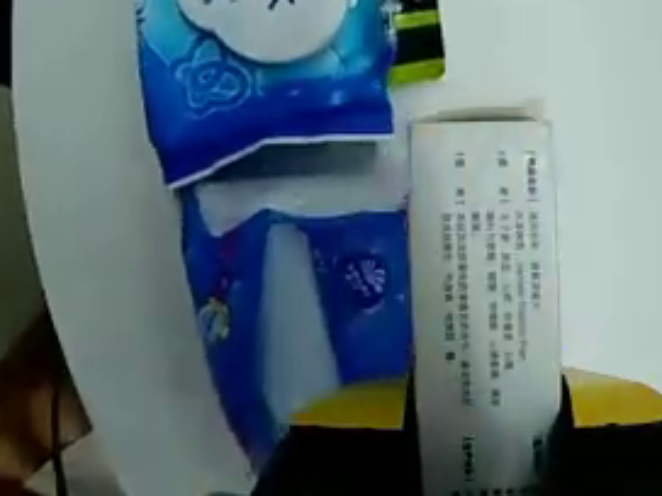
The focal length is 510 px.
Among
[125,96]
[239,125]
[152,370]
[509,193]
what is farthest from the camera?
[152,370]

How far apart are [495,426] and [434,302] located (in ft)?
0.088

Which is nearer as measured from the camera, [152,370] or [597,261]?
[597,261]

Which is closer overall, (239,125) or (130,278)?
(239,125)

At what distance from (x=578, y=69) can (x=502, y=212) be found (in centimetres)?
13.9

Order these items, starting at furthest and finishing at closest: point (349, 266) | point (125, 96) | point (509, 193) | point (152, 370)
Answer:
point (152, 370) > point (125, 96) > point (349, 266) > point (509, 193)

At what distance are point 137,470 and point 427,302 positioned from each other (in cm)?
27.1

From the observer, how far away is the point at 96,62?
23.3 cm

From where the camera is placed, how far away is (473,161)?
9.1 centimetres

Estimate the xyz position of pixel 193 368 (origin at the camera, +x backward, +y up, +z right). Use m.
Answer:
(-0.254, -0.062, -0.073)

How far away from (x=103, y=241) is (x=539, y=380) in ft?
0.746

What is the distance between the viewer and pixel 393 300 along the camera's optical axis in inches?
6.59

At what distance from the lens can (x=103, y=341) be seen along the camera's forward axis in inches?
10.41

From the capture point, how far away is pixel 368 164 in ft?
0.699

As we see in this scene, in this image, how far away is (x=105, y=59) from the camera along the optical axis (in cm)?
23.1

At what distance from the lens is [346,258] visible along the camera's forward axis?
0.168 m

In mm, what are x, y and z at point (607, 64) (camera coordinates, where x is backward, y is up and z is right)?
(-185, 78, 116)

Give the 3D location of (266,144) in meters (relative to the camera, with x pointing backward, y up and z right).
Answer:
(-0.184, 0.036, -0.024)

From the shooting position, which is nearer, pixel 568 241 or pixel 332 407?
pixel 332 407

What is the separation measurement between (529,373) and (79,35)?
25.9 centimetres

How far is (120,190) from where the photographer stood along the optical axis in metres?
0.242

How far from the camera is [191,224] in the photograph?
203 millimetres

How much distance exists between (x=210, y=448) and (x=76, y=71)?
205 millimetres
